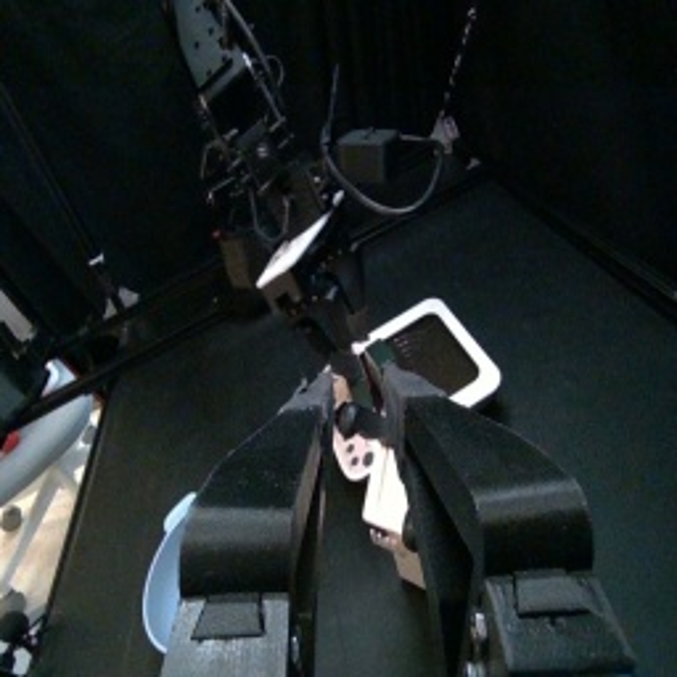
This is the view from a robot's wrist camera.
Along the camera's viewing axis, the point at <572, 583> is 0.071 meters out.
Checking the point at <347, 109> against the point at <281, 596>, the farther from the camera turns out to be the point at <347, 109>.
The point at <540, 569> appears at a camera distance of 0.071 meters.
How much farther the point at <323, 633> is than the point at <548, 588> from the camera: 0.310 meters.
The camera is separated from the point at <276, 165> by 0.381 meters.
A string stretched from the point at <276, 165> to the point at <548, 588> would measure 0.357 meters.
